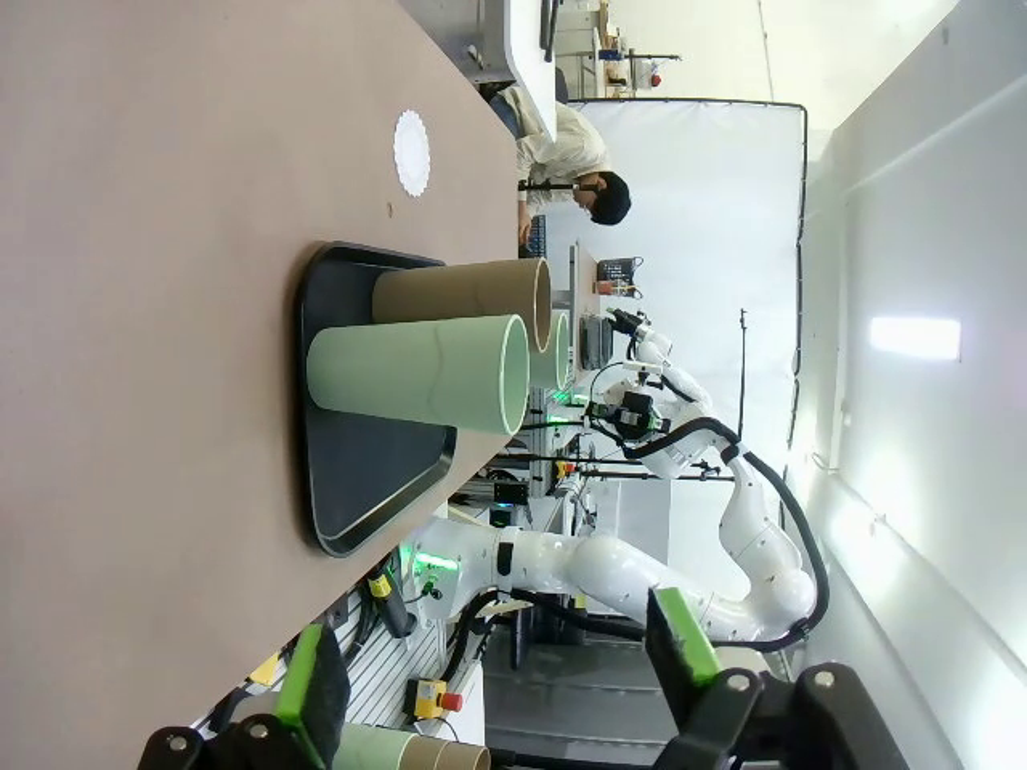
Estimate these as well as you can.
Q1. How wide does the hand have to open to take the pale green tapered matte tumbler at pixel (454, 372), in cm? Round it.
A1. Approximately 7 cm

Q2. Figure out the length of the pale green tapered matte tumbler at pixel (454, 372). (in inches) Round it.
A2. Approximately 6 in

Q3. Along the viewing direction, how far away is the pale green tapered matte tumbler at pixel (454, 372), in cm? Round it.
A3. Approximately 37 cm

